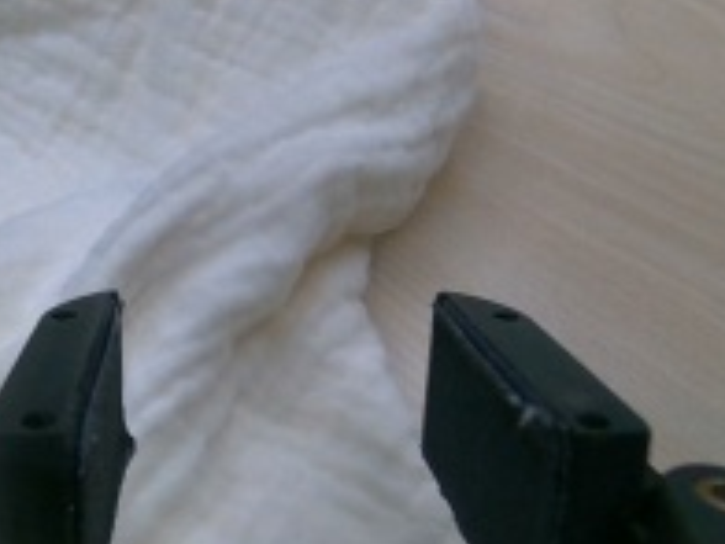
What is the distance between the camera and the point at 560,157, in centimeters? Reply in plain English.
Seen from the camera, the point at 560,157 lies at a depth of 18.0 centimeters.
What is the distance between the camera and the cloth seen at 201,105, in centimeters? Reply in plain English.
Seen from the camera, the cloth seen at 201,105 lies at a depth of 16.8 centimeters.
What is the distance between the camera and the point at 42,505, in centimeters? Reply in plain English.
Seen from the camera, the point at 42,505 lies at a depth of 6.5 centimeters.
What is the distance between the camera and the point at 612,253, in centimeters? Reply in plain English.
Seen from the camera, the point at 612,253 lies at a depth of 16.6 centimeters.
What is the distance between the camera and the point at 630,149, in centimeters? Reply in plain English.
Seen from the camera, the point at 630,149 lies at a depth of 18.0 centimeters.
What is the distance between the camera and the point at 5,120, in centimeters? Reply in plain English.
Seen from the camera, the point at 5,120 lies at a depth of 18.7 centimeters.
